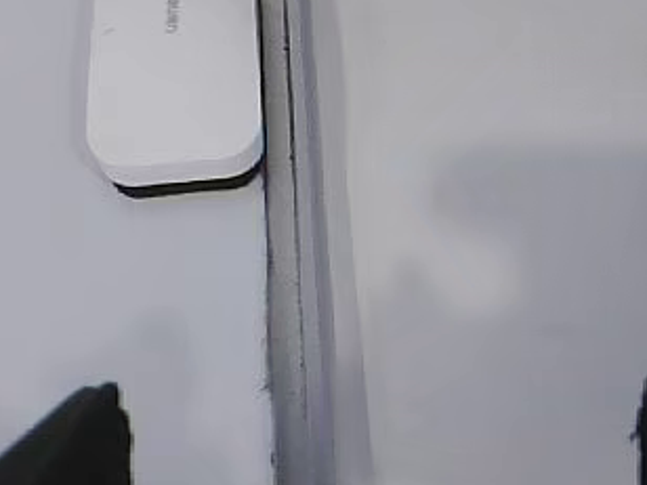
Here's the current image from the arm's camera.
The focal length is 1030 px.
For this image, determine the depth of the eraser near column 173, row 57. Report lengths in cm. About 38.5 centimetres.
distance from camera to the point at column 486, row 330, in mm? About 350 millimetres.
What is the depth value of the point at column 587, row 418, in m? About 0.329 metres.
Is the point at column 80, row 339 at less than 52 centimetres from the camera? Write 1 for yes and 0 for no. 1
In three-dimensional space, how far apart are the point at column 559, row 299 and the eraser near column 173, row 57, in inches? About 6.5 inches.
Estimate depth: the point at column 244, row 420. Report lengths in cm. About 32.6 centimetres.
